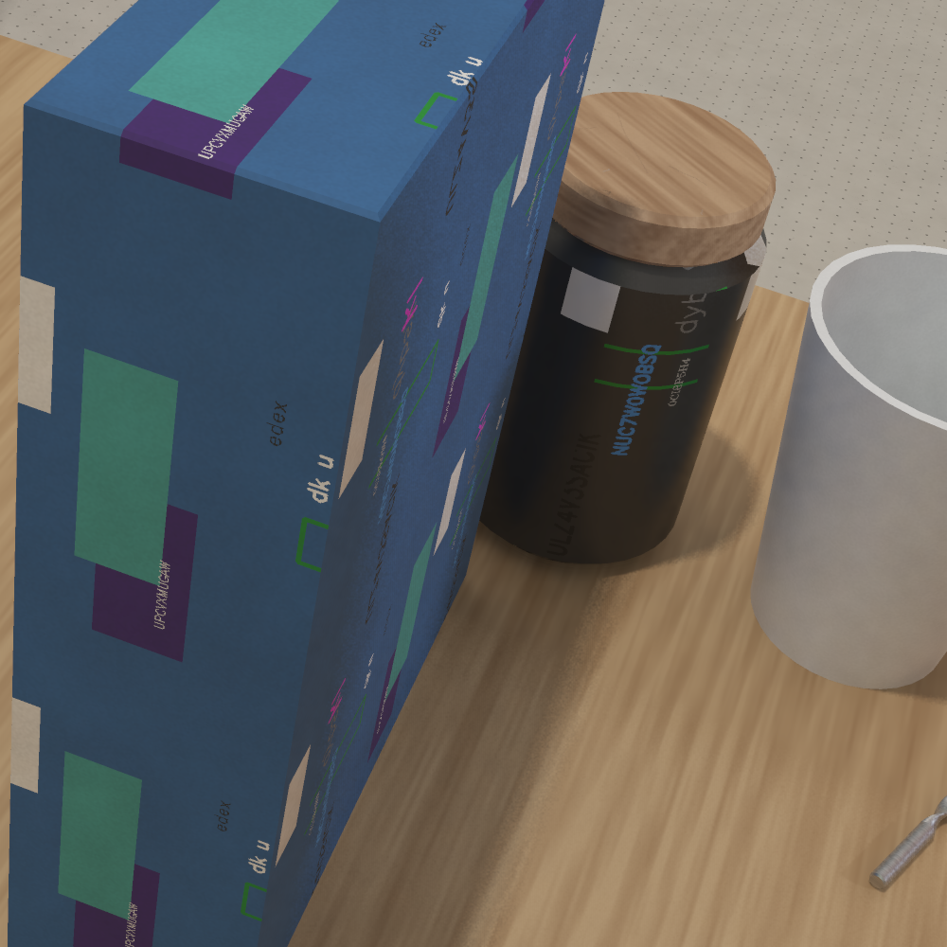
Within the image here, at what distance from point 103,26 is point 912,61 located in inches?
40.56

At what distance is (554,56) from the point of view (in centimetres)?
36.0

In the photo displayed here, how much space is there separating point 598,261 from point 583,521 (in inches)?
3.22

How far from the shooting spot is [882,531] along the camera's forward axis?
0.47m

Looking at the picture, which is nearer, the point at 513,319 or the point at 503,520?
the point at 513,319

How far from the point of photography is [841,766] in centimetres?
48.7

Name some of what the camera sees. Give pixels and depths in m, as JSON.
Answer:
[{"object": "cup", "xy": [864, 476], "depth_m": 0.459}]

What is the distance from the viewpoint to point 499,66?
308 mm

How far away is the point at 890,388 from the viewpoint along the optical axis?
1.705 ft

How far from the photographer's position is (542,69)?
1.153ft

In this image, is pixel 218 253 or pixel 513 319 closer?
pixel 218 253

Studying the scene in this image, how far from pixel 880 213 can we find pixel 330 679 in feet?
6.06

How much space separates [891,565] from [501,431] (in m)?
0.11

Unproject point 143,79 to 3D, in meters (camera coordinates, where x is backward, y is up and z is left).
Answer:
(-0.276, 0.058, 0.049)

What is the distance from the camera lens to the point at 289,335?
27.7 centimetres

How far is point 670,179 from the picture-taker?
1.515ft

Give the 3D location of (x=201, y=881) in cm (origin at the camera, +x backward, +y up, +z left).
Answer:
(-36.5, -8.0, 5.4)

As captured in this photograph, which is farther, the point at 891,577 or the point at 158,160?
the point at 891,577
